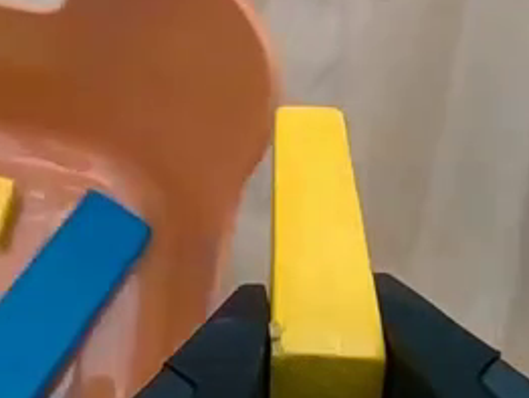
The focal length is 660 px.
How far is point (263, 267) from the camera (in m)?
0.266
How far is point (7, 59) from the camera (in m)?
0.216
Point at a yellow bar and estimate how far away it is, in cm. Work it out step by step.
Location: (326, 326)
Edges: (270, 291), (373, 294)
Size in pixels = √((373 − 270)² + (294 − 291)²) = 103 px
Real size ≈ 1.4 cm
Distance from the camera = focal length × real size / size in pixels = 660 × 1.4 / 103 = 9.0 cm
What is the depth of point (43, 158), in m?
0.258
